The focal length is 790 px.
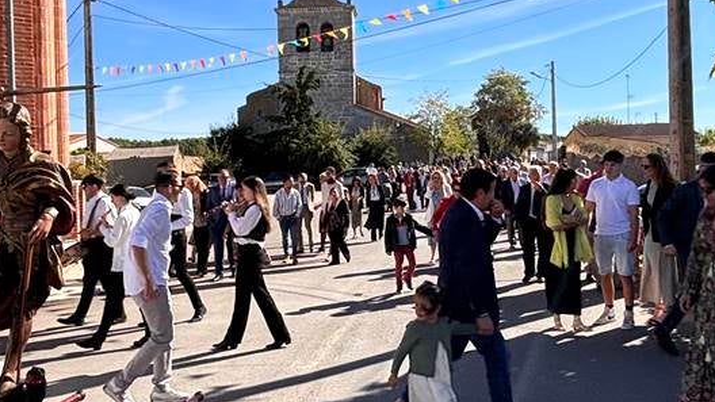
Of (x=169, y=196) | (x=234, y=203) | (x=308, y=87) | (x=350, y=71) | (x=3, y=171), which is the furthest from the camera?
(x=350, y=71)

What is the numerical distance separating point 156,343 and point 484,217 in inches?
102

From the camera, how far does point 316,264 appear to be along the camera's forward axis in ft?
47.4

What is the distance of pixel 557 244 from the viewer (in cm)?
794

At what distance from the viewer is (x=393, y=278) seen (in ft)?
40.2

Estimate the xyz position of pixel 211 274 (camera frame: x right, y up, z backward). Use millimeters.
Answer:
(-2456, -1233, -13473)

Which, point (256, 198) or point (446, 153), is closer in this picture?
point (256, 198)

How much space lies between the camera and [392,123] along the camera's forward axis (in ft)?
196

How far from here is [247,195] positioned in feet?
25.6

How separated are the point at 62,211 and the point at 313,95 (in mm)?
56373

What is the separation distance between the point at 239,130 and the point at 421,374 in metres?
47.5

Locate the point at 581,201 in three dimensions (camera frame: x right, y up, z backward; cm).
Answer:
(230, 0, -810)

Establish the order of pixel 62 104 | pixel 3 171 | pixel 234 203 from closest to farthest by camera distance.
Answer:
pixel 3 171
pixel 234 203
pixel 62 104

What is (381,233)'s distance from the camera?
18975 mm

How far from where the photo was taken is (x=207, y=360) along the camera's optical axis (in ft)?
23.8

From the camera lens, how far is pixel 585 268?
37.8 ft

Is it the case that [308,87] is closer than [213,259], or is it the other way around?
[213,259]

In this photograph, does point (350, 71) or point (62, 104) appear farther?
point (350, 71)

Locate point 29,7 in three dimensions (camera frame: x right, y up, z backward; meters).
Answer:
(-4.96, 2.93, -11.98)

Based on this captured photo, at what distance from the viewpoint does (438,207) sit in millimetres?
9969

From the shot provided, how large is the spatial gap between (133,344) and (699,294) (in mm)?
5491

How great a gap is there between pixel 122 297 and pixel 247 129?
43.2 meters

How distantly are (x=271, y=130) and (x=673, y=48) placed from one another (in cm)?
4232
